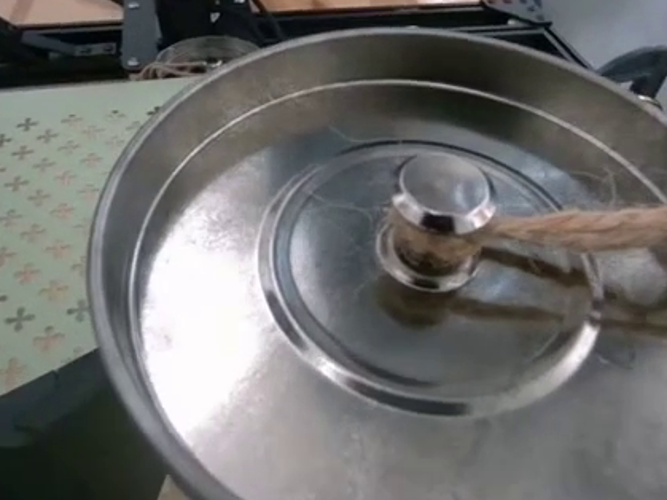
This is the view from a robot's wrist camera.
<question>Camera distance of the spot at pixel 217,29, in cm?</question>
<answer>47.1 cm</answer>
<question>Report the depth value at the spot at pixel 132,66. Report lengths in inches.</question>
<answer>17.5 in</answer>
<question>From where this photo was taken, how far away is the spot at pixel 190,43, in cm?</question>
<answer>43.7 cm</answer>
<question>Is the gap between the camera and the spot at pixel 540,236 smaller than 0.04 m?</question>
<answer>no</answer>
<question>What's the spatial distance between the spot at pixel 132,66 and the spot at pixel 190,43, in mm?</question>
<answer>55 mm</answer>
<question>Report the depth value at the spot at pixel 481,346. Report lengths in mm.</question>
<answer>87 mm</answer>
